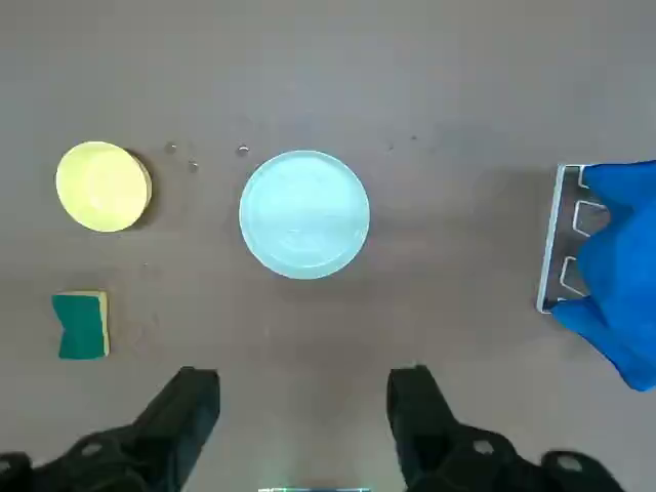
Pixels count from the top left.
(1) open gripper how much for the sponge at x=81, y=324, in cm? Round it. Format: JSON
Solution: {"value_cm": 7}
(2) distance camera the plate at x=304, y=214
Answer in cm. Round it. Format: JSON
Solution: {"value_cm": 58}
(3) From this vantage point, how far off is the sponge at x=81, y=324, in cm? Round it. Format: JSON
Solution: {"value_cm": 59}
